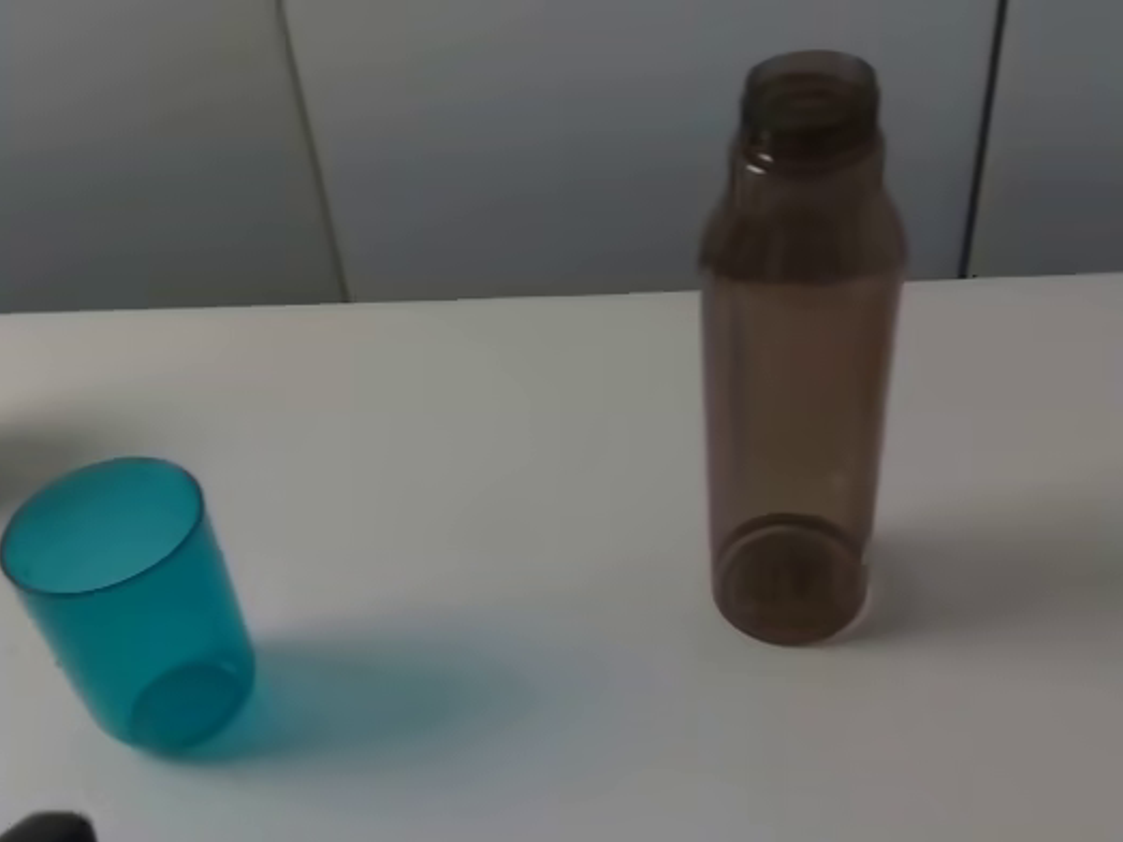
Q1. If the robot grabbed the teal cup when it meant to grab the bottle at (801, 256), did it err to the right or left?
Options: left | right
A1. left

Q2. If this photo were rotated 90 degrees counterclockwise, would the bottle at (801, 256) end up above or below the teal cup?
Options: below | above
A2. above

